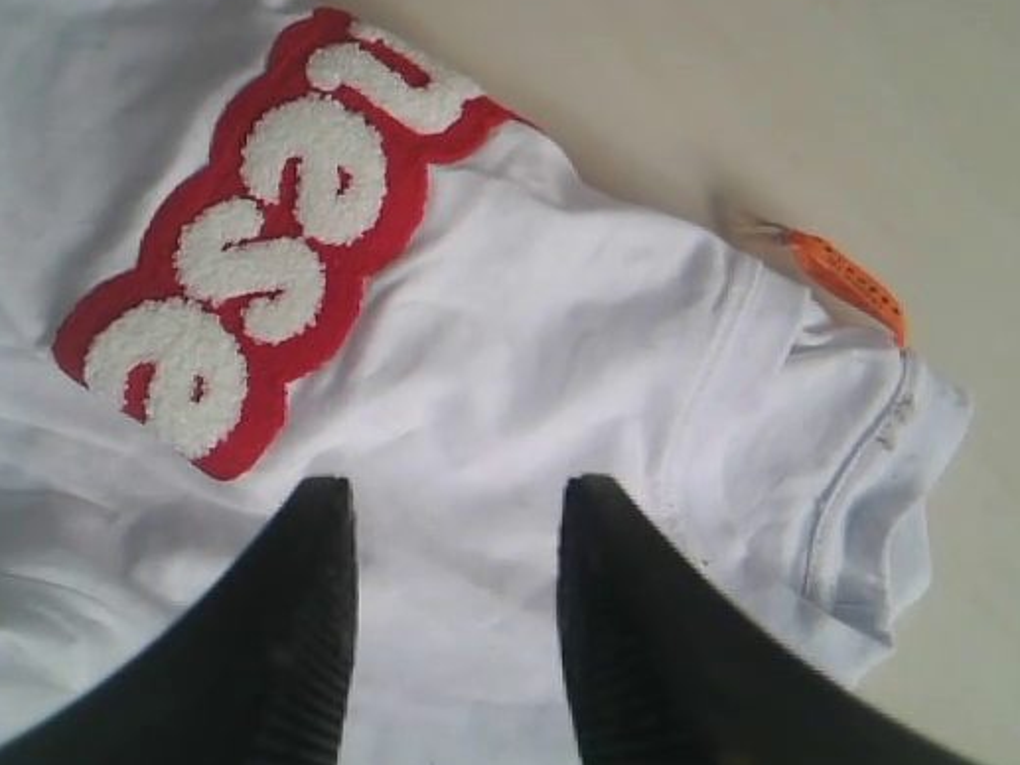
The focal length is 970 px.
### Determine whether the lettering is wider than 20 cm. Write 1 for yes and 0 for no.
0

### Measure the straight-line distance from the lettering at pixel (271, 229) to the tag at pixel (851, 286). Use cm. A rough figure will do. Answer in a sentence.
The lettering and the tag sit about 18 cm from each other.

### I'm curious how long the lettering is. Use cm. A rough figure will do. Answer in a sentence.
The longest measurement of the lettering is around 13 cm.

